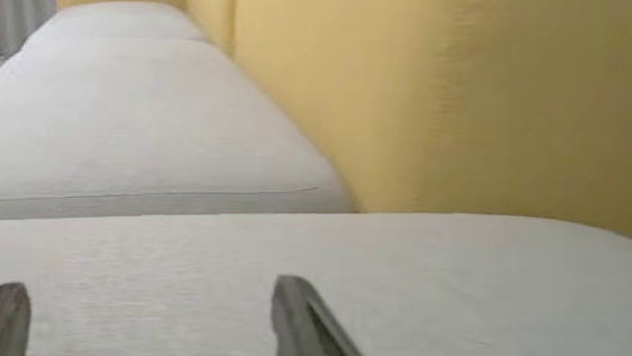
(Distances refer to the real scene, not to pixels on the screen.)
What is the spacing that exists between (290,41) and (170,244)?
2.443ft

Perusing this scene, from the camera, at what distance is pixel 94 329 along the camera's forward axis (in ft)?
0.97

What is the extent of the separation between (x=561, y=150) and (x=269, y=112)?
1.309 feet

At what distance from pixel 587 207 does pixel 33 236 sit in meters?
0.57

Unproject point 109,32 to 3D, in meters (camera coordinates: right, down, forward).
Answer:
(-0.556, -0.407, 1.619)

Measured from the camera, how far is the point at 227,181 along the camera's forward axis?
66.7 centimetres

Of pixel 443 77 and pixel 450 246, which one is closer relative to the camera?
pixel 450 246

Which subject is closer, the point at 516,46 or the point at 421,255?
the point at 421,255

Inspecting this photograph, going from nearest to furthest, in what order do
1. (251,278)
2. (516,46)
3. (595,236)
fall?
(251,278) < (595,236) < (516,46)

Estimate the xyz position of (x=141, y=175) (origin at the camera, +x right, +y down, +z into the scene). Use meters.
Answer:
(-0.188, -0.005, 0.642)

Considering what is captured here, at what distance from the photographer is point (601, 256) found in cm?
49.7

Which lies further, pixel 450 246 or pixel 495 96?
pixel 495 96

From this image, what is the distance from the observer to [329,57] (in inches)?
34.77

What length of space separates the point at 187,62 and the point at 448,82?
2.252 feet

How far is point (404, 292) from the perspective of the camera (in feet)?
1.27

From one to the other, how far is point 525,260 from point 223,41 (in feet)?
4.64

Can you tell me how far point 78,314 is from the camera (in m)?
0.31

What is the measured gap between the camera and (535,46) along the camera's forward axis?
0.63m

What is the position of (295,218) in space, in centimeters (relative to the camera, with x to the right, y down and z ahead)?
(-1.7, 3.2, 49.4)

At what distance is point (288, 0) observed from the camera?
3.666 ft

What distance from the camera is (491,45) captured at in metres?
0.63

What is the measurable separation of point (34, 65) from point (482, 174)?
2.840ft

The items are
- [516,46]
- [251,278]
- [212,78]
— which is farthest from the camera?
[212,78]
